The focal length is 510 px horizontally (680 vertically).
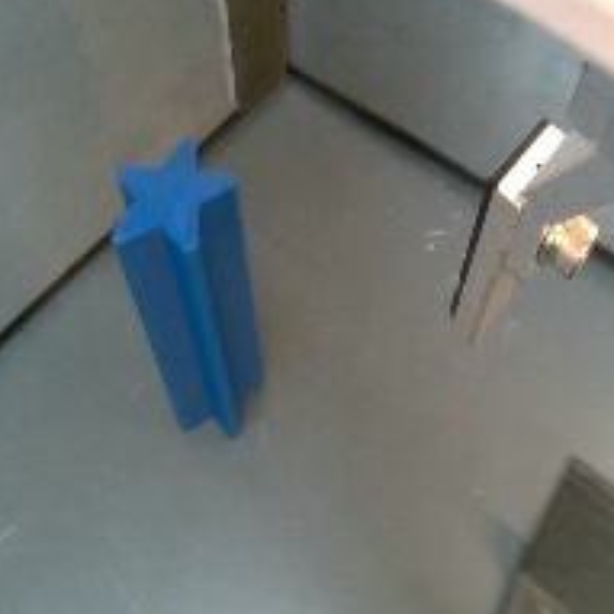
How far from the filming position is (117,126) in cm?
29.7

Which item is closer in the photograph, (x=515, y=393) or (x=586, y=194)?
(x=586, y=194)

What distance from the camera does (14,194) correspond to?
267 mm

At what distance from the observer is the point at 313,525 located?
21.9 cm

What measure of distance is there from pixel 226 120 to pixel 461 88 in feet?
0.52

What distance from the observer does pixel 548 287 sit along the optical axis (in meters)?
0.27

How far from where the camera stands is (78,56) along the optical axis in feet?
0.93

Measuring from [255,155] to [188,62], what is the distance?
0.202ft

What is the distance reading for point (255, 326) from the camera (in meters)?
0.22

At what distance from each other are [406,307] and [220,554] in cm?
13.2

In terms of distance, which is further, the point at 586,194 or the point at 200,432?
the point at 200,432

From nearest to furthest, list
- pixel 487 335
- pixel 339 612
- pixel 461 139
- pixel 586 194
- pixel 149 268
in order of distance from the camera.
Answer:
1. pixel 586 194
2. pixel 149 268
3. pixel 339 612
4. pixel 487 335
5. pixel 461 139

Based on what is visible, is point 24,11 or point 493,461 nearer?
point 493,461

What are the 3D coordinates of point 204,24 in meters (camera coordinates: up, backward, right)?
(0.140, -0.328, -0.068)

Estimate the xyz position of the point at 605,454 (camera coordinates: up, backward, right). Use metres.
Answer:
(-0.051, -0.228, 0.138)

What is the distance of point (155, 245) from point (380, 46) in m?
0.22

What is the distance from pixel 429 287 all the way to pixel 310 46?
169 millimetres

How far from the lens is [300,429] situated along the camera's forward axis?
0.24 meters

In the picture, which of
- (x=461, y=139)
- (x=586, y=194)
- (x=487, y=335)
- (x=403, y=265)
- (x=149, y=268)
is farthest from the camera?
(x=461, y=139)

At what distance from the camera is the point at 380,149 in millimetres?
332

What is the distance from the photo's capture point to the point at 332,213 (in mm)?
305

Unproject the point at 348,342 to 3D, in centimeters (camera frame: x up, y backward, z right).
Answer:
(-1.4, -26.2, 2.2)

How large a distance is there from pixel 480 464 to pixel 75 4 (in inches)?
11.18
